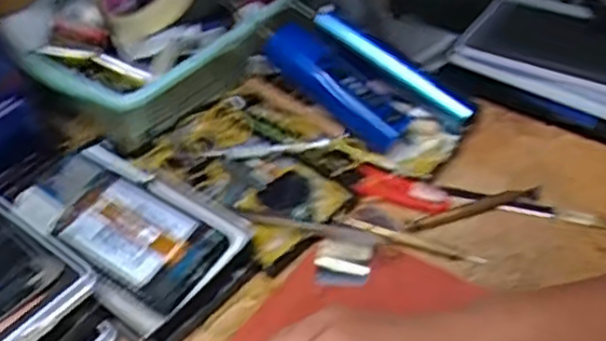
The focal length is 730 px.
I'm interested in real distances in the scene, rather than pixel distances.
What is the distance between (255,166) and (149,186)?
87mm

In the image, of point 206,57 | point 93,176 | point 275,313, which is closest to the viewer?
point 275,313

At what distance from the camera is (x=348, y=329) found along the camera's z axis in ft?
1.25

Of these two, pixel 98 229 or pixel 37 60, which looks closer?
pixel 98 229

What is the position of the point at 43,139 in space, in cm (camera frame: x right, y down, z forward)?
(-20.9, -2.5, 58.8)

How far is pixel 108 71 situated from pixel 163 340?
0.773 ft

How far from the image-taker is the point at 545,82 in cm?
56.5

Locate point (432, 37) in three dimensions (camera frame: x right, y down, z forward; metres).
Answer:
(0.138, -0.142, 0.782)

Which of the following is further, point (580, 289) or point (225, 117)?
point (225, 117)

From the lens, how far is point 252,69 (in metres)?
0.63

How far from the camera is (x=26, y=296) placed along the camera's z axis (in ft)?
1.42

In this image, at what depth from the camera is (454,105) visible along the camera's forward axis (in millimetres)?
570

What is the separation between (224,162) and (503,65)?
9.10 inches

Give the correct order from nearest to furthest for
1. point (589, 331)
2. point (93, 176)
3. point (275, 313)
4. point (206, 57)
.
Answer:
point (589, 331) → point (275, 313) → point (93, 176) → point (206, 57)

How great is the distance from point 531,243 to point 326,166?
0.16m

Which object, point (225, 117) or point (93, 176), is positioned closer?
point (93, 176)

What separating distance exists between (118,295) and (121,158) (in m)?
0.12

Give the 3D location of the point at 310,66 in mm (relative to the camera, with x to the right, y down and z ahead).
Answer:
(5, -80, 565)

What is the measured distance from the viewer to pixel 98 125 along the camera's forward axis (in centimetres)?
60.6

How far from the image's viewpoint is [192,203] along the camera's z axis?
512mm

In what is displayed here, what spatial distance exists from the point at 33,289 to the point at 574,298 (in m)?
0.31

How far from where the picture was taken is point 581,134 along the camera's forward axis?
56.5cm

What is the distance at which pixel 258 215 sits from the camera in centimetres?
52.3
